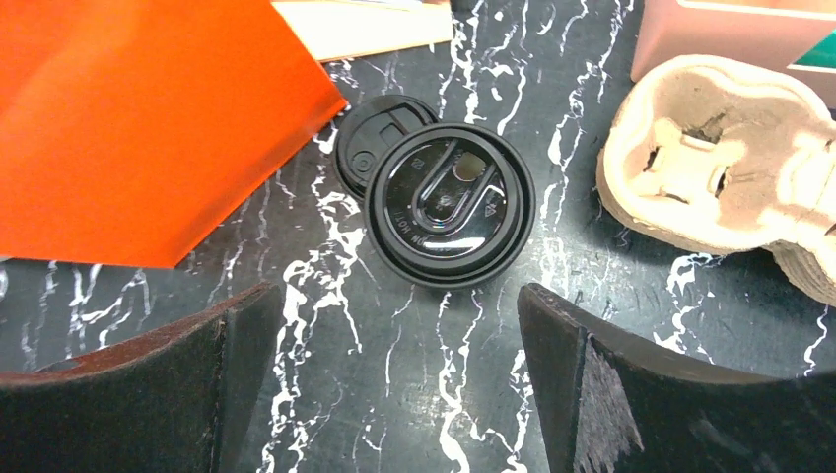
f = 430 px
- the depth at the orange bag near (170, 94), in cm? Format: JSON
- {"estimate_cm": 23.1}
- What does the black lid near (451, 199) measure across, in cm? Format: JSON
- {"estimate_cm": 8.6}
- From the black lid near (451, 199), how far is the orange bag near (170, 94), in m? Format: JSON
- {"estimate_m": 0.164}
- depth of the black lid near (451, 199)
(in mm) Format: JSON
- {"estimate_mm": 213}
